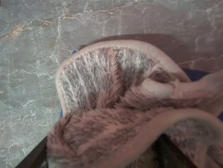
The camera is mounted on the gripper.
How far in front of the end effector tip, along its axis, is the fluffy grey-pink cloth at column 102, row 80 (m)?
0.035 m.

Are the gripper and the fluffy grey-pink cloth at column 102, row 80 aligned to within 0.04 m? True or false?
True.

